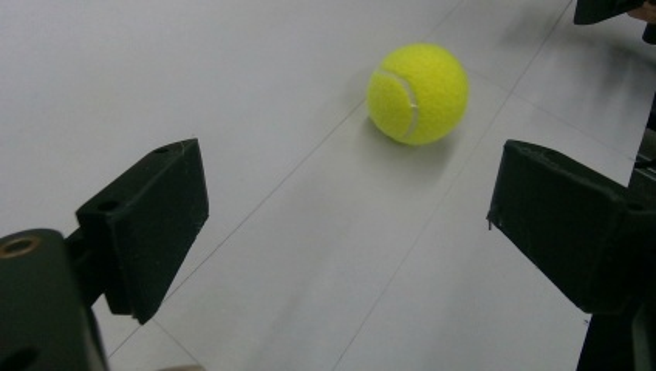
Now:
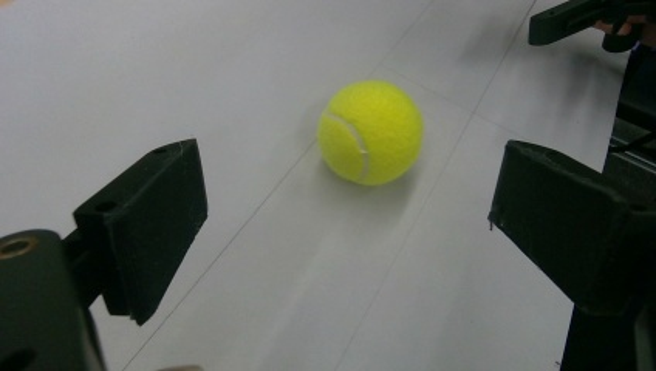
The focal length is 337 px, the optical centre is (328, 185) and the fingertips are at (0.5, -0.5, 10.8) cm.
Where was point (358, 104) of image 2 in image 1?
[411, 61]
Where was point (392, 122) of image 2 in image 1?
[443, 80]
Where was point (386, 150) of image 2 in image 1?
[435, 106]
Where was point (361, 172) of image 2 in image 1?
[408, 127]
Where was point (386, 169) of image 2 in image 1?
[433, 125]
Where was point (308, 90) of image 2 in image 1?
[354, 59]
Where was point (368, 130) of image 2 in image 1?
[420, 85]
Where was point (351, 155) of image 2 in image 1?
[401, 109]
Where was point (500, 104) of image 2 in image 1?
[537, 87]
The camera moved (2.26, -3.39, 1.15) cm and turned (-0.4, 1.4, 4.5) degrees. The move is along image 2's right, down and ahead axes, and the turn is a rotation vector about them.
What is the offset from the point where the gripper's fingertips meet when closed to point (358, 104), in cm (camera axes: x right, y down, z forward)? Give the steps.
Match in image 1: (411, 61)
Lens distortion: small
With the camera's turn undone = (411, 61) rotated by (0.4, -1.4, -4.5) degrees = (393, 53)
Shift in y = 53 − 104 = -51 px
Pixels from centre = 53 − 185 = -132 px
Depth = (focal length × move down − pixels from centre × move ahead) / shift = (337 × (-3.39) − (-132) × 1.15) / (-51) = (-1142.43 − (-151.8)) / (-51) = -990.63 / (-51) = 19.4 cm
Right of the camera = (x − centre x) × depth / focal length = (358 − 328) × 19.4 / 337 = 1.7 cm
Down from the camera = (y − centre y) × depth / focal length = (104 − 185) × 19.4 / 337 = -4.7 cm
Offset = (right, down, depth) − fingertips = (1.7, -4.7, 19.4) − (0.5, -0.5, 10.8) = (1.2, -4.2, 8.6) cm
Is that point where the fingertips would close? no
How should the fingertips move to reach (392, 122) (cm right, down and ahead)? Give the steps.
Match in image 1: (443, 80)
Lens distortion: small
With the camera's turn undone = (443, 80) rotated by (0.4, -1.4, -4.5) degrees = (426, 70)
Shift in y = 70 − 122 = -52 px
Pixels from centre = 70 − 185 = -115 px
Depth = (focal length × move down − pixels from centre × move ahead) / shift = (337 × (-3.39) − (-115) × 1.15) / (-52) = (-1142.43 − (-132.25)) / (-52) = -1010.18 / (-52) = 19.4 cm
Right of the camera = (x − centre x) × depth / focal length = (392 − 328) × 19.4 / 337 = 3.7 cm
Down from the camera = (y − centre y) × depth / focal length = (122 − 185) × 19.4 / 337 = -3.6 cm
Offset = (right, down, depth) − fingertips = (3.7, -3.6, 19.4) − (0.5, -0.5, 10.8) = (3.2, -3.1, 8.6) cm
Is that point where the fingertips would close? no
